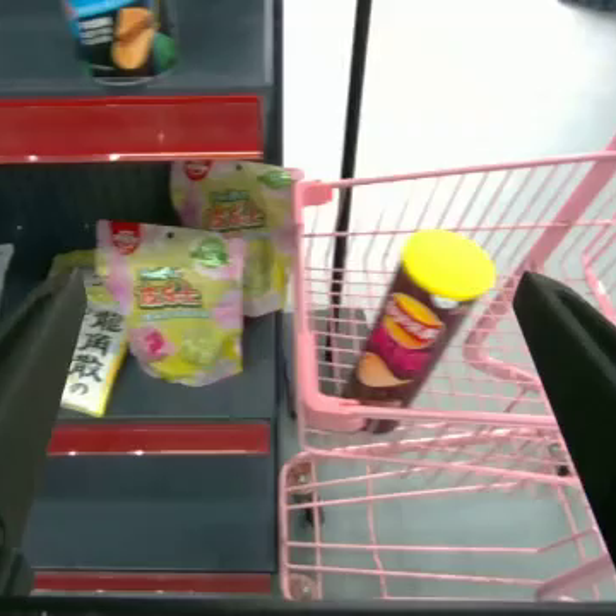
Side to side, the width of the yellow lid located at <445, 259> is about 68 mm.
